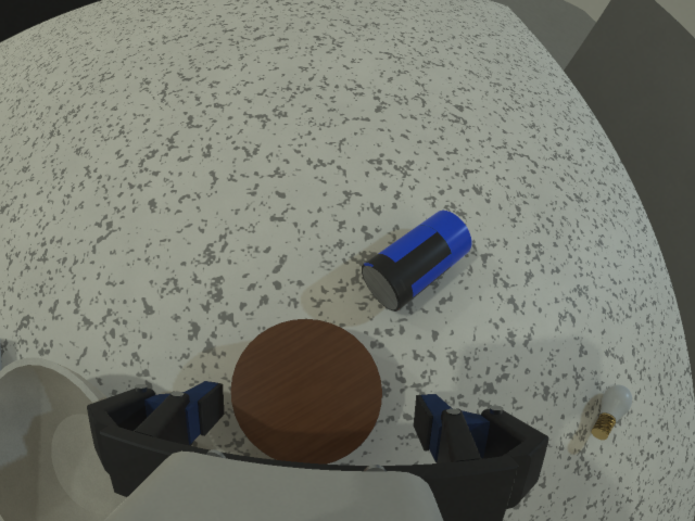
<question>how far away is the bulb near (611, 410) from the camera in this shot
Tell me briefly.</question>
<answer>The depth is 5.3 inches.</answer>
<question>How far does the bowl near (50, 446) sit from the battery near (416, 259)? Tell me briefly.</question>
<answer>Just about 8.0 inches.</answer>
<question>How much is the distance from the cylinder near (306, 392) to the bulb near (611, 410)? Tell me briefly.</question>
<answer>It comes to 6.7 inches.</answer>
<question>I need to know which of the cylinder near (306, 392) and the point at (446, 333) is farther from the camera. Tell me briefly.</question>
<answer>My answer is the point at (446, 333).</answer>
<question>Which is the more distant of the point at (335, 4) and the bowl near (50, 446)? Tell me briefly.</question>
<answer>The point at (335, 4) is further away.</answer>
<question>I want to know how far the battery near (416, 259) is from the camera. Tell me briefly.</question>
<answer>5.5 inches.</answer>
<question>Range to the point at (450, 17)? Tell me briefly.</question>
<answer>The point at (450, 17) sits about 11.6 inches away.</answer>
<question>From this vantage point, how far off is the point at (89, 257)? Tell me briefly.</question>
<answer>Estimated at 5.7 inches.</answer>
